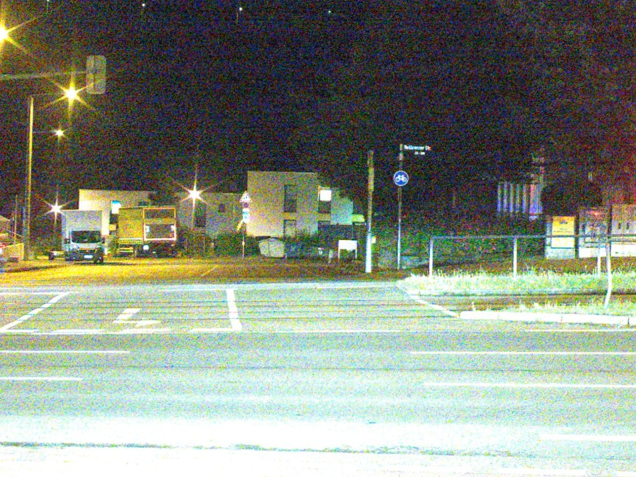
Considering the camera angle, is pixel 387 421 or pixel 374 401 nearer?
pixel 387 421

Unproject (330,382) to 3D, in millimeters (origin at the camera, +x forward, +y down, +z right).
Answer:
(17304, 1281, 111)

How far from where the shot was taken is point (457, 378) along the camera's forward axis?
17.8m

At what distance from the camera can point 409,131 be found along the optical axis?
58.6m

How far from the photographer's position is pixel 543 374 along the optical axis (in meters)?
18.2

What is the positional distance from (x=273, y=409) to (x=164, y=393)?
148 centimetres

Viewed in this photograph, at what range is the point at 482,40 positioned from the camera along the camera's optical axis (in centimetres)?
5919

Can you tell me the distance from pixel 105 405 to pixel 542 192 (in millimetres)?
50611

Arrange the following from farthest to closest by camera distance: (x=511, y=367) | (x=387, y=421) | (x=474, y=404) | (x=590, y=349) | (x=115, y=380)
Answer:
1. (x=590, y=349)
2. (x=511, y=367)
3. (x=115, y=380)
4. (x=474, y=404)
5. (x=387, y=421)

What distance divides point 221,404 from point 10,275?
2205 cm

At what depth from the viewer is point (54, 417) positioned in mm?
14215

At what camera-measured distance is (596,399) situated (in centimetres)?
1623

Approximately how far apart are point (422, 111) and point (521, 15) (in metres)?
4.88

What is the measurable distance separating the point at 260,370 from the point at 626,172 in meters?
33.7

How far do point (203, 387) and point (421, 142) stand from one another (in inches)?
1670

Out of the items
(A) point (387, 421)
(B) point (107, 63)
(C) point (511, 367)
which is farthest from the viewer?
(B) point (107, 63)

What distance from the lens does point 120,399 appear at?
1565 centimetres

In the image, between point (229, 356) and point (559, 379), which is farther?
point (229, 356)

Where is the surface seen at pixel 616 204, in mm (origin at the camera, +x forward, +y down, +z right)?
(61293, -1076, 9470)

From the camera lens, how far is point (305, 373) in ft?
59.6

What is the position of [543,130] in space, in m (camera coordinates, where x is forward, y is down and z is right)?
(54.15, -3.01, 6.34)

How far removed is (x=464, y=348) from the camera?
20690 millimetres

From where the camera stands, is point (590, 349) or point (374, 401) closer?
point (374, 401)
